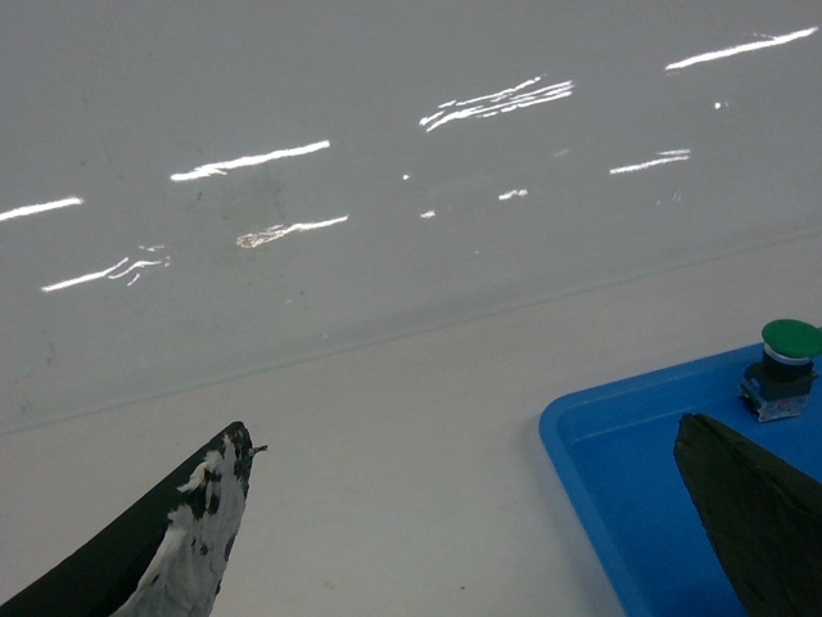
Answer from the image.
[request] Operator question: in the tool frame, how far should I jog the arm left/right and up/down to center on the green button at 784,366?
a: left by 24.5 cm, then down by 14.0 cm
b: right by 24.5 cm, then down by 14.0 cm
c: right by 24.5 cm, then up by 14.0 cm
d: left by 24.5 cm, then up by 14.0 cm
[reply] b
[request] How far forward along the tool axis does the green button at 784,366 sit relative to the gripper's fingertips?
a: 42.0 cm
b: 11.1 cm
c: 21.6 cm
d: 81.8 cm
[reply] c
